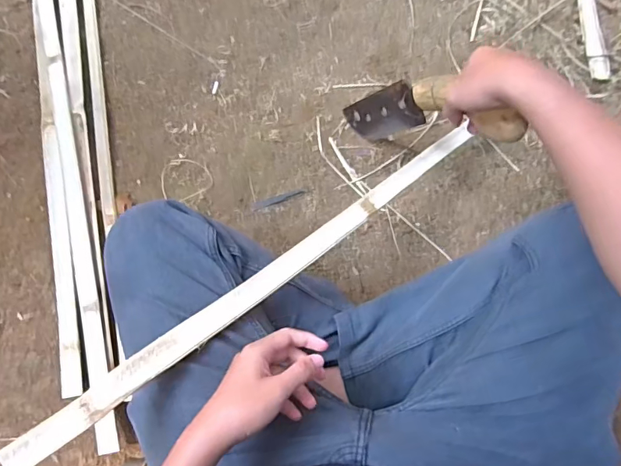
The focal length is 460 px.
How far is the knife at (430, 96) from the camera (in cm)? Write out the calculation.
Opposite edges: (342, 112), (519, 114)
Physical size across the line of sight ≈ 25.1 cm
Size in pixels = √((519 - 342)² + (114 - 112)²) = 177 px
Depth = focal length × physical size / size in pixels = 460 × 25.1 / 177 = 65.2 cm
